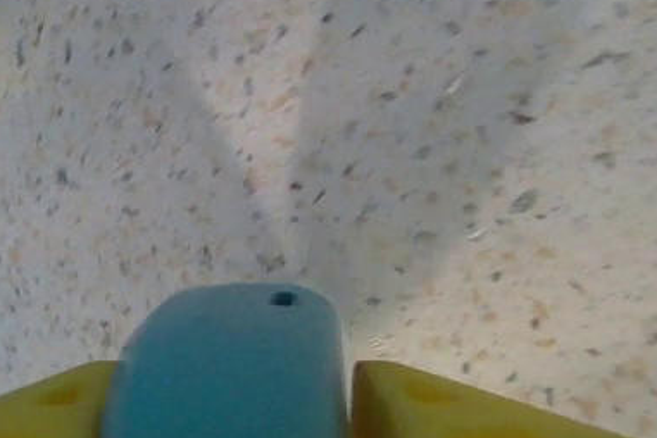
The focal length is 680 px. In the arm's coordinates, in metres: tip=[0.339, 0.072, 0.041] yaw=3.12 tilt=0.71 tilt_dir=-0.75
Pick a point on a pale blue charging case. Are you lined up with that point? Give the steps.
Pale blue charging case: pixel (226, 416)
Spot straight below the gripper: (338, 338)
Offset right in the image ≈ 0.011 m (as if seen from straight overhead; perspective puts the point's pixel left of the landing spot)
Offset up in the image ≈ 0.007 m (as if seen from straight overhead; perspective puts the point's pixel below the landing spot)
Image right, in the arm's axes = (cos(yaw), sin(yaw)) = (cos(3.12), sin(3.12)) = (-1.000, 0.022)
Image up, in the arm's axes = (-sin(yaw), cos(yaw)) = (-0.022, -1.000)
Move = offset right × image right + offset up × image up = 0.011 × (-1.000, 0.022) + 0.007 × (-0.022, -1.000) = (-0.011, -0.007) m
Target = tip + move = (0.339, 0.072) + (-0.011, -0.007) = (0.328, 0.065) m
Distance to move = √((-0.011)² + (-0.007)²) = 0.013 m
Lined up (within 0.02 m)? 0.013 < 0.02, so yes
